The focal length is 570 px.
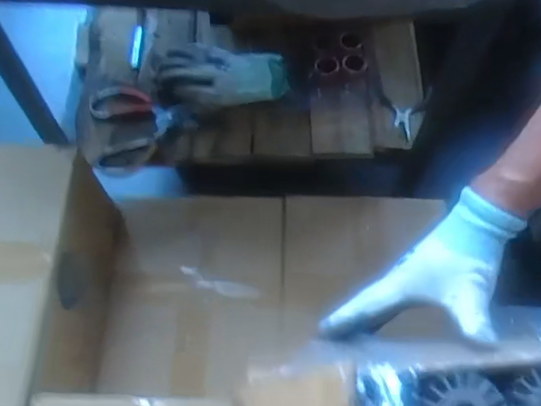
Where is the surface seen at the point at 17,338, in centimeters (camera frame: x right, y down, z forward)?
(-24.3, 13.1, 54.3)

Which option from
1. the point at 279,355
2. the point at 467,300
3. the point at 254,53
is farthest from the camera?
the point at 254,53

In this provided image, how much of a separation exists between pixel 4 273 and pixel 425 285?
407mm

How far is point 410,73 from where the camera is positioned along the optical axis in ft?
3.04

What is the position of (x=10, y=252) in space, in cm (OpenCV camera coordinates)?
(-26.3, 5.0, 57.2)

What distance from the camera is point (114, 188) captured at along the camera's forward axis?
843 mm

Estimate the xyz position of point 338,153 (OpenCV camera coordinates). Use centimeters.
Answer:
(10.2, -7.4, 85.0)

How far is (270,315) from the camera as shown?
706mm

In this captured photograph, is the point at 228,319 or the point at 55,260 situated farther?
the point at 228,319

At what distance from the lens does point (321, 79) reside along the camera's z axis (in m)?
0.87

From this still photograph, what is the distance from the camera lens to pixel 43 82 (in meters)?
1.21

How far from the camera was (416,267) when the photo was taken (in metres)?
0.45

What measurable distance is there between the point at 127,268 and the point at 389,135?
42.6 centimetres

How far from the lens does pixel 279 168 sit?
85.9 cm

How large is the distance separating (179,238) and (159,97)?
239 mm

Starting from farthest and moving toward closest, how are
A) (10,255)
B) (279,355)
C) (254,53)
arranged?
(254,53)
(279,355)
(10,255)

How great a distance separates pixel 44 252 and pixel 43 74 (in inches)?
29.72

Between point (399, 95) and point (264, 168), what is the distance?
0.24 meters

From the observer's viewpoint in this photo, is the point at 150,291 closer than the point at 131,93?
Yes

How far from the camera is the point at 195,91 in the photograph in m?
0.84

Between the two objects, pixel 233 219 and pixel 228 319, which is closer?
pixel 228 319

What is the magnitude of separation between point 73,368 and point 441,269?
1.392ft

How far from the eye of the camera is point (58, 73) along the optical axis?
1212 mm
